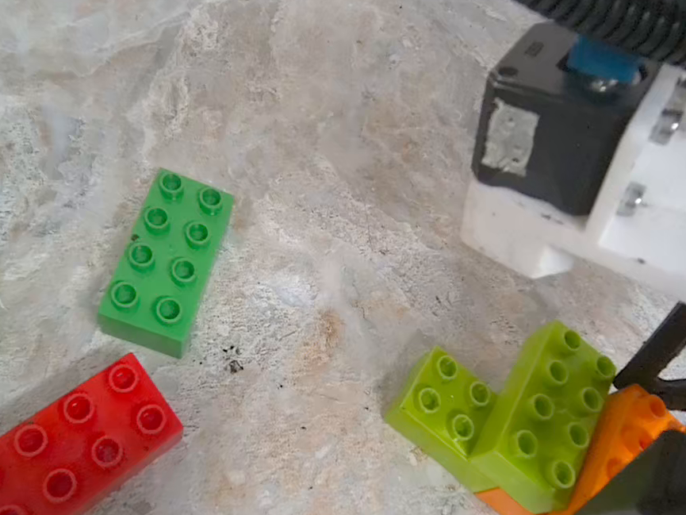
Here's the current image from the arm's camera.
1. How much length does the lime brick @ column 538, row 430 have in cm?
close to 6.4 cm
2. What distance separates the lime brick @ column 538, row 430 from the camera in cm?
It's about 19.2 cm away.
